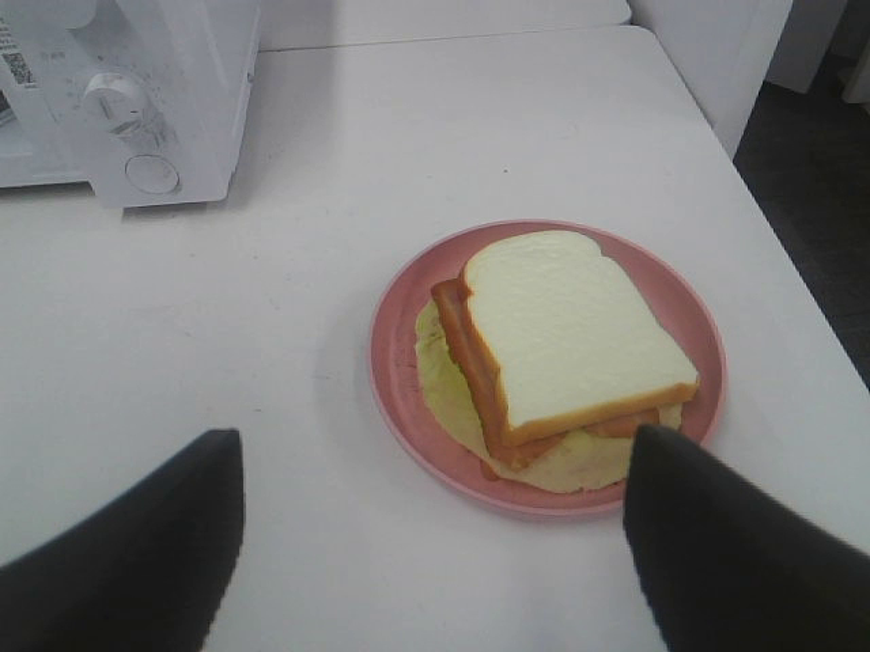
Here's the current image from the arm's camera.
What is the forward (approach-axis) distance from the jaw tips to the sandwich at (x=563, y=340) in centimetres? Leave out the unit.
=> 24.1
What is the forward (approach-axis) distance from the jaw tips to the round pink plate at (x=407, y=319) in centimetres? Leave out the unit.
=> 30.0
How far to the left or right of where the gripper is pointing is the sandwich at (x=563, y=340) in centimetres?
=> 7.6 right
